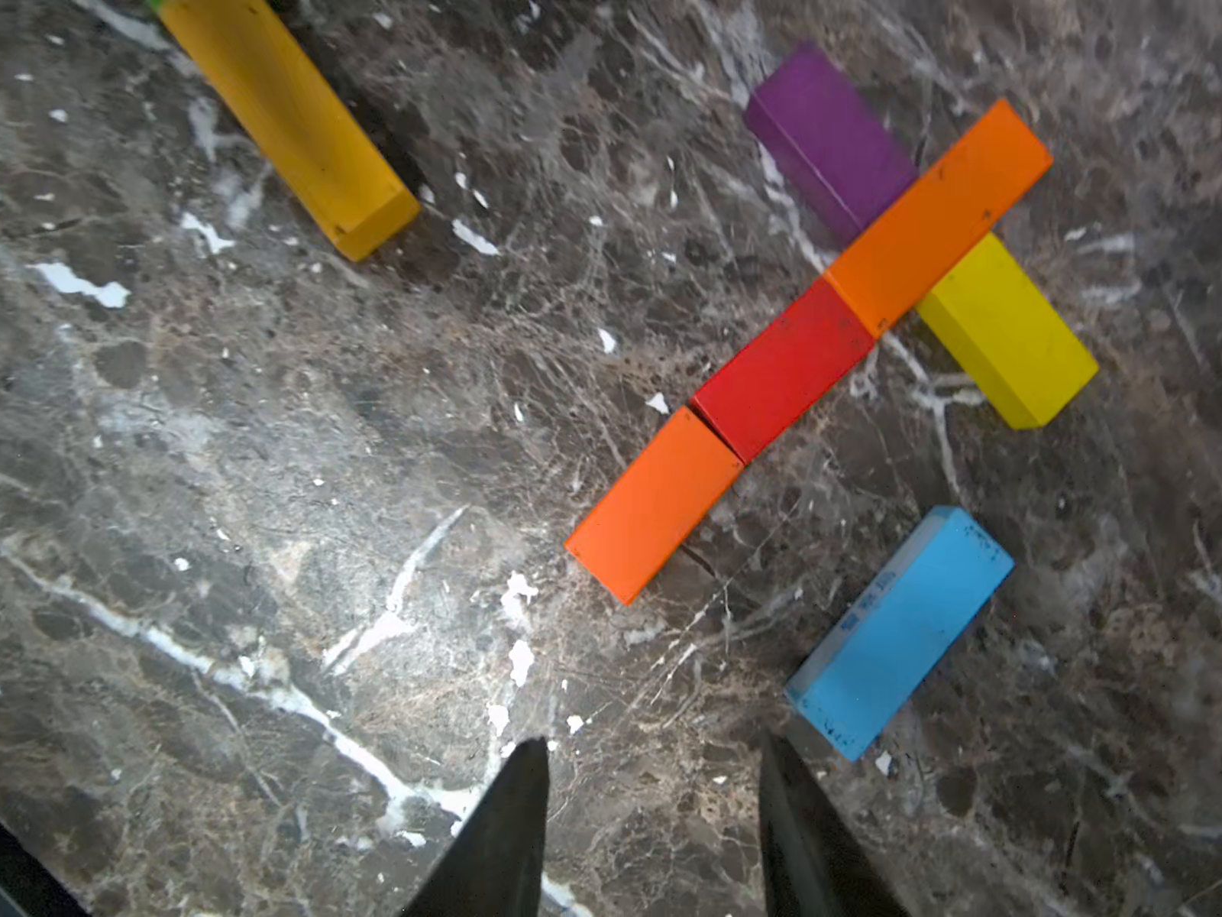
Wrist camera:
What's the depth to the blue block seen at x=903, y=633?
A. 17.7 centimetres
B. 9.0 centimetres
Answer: A. 17.7 centimetres
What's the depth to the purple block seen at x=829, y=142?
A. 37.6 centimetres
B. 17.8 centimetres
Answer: B. 17.8 centimetres
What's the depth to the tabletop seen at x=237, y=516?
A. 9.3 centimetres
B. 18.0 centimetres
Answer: B. 18.0 centimetres
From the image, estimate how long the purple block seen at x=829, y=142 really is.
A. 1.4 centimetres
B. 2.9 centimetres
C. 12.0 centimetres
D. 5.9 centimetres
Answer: D. 5.9 centimetres
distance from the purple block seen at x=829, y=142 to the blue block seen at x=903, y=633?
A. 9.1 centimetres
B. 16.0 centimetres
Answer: B. 16.0 centimetres
